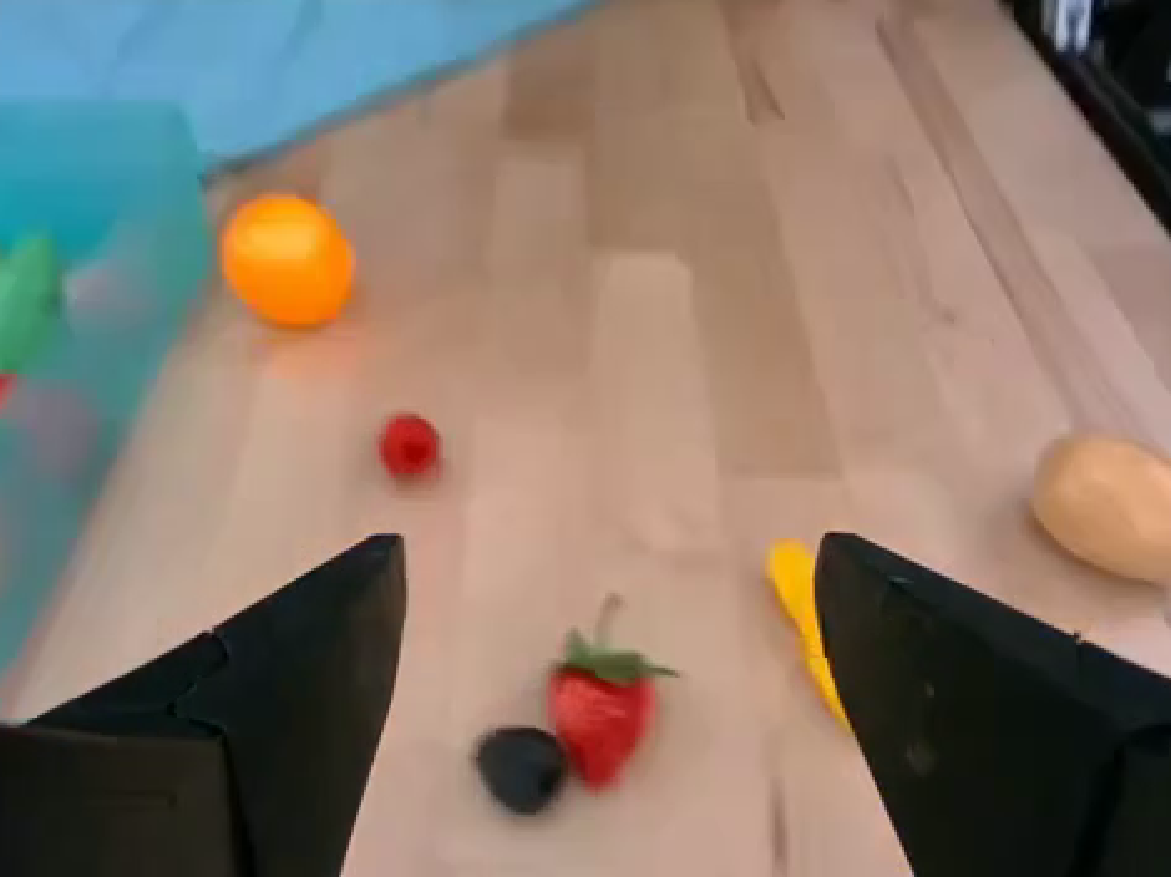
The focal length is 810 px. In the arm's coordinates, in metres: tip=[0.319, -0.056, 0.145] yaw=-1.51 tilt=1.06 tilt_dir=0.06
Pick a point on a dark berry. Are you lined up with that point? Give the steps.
Dark berry: pixel (516, 766)
Spot straight below the gripper: (560, 867)
Gap right in the image ≈ -0.013 m
Gap up in the image ≈ 0.024 m
Image right, in the arm's axes = (cos(yaw), sin(yaw)) = (cos(-1.51), sin(-1.51)) = (0.061, -0.998)
Image up, in the arm's axes = (-sin(yaw), cos(yaw)) = (0.998, 0.061)
Move = gap right × image right + gap up × image up = -0.013 × (0.061, -0.998) + 0.024 × (0.998, 0.061) = (0.023, 0.014) m
Goal = tip + move = (0.319, -0.056) + (0.023, 0.014) = (0.342, -0.042) m
Distance to move = √(0.023² + 0.014²) = 0.027 m
Lined up (within 0.02 m)? 0.027 ≥ 0.02, so no
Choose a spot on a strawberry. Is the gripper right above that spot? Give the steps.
Strawberry: pixel (596, 711)
Spot straight below the gripper: (560, 867)
Gap right in the image ≈ 0.010 m
Gap up in the image ≈ 0.035 m
Image right, in the arm's axes = (cos(yaw), sin(yaw)) = (cos(-1.51), sin(-1.51)) = (0.061, -0.998)
Image up, in the arm's axes = (-sin(yaw), cos(yaw)) = (0.998, 0.061)
Move = gap right × image right + gap up × image up = 0.010 × (0.061, -0.998) + 0.035 × (0.998, 0.061) = (0.036, -0.008) m
Goal = tip + move = (0.319, -0.056) + (0.036, -0.008) = (0.355, -0.064) m
Distance to move = √(0.036² + (-0.008)²) = 0.037 m
Lined up (within 0.02 m)? 0.037 ≥ 0.02, so no
